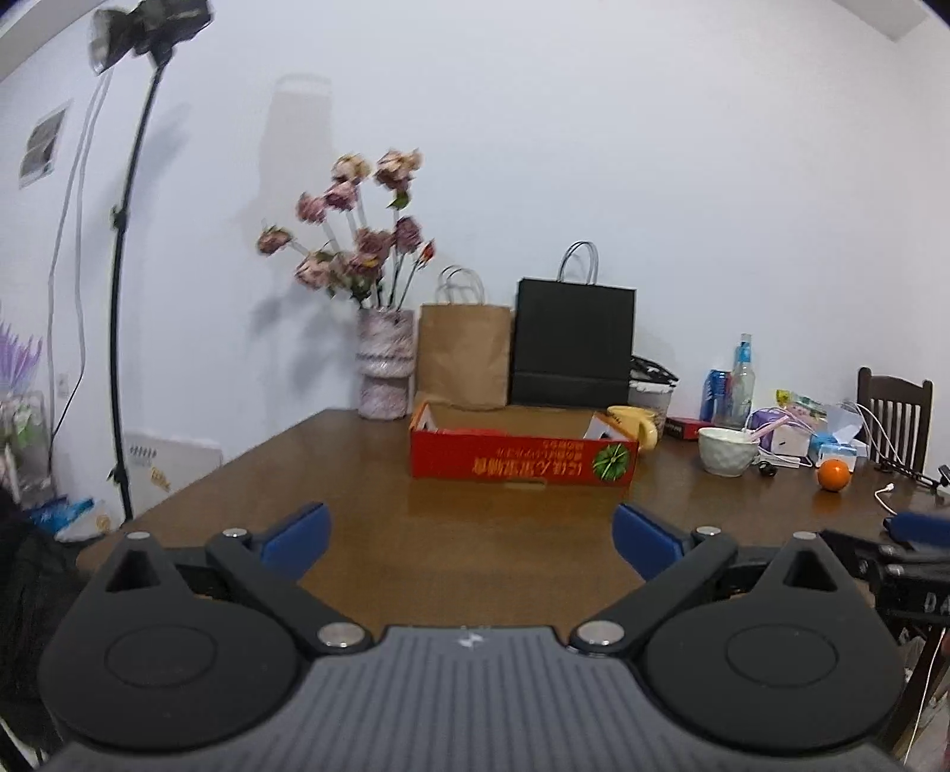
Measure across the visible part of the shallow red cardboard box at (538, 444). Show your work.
True span ≈ 32.4 cm
Opposite edges: (411, 439), (637, 448)
Apparent span = √((637 − 411)² + (448 − 439)²) = 226 px
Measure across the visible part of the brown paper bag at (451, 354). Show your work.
True span ≈ 20.8 cm
Opposite edges: (417, 352), (509, 358)
Apparent span = √((509 − 417)² + (358 − 352)²) = 92 px
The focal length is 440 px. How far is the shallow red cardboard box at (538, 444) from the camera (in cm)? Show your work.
Distance from the camera = focal length × true span ÷ apparent span = 440 × 32.4 ÷ 226 = 63.1 cm
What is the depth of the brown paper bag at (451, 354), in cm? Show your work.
Distance from the camera = focal length × true span ÷ apparent span = 440 × 20.8 ÷ 92 = 99.5 cm
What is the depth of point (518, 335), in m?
0.921
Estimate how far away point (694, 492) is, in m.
0.598
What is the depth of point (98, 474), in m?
1.146
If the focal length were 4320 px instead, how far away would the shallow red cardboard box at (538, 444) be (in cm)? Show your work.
Distance from the camera = focal length × true span ÷ apparent span = 4320 × 32.4 ÷ 226 = 619.3 cm
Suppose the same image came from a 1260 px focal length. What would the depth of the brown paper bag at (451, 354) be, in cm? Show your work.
Distance from the camera = focal length × true span ÷ apparent span = 1260 × 20.8 ÷ 92 = 284.9 cm
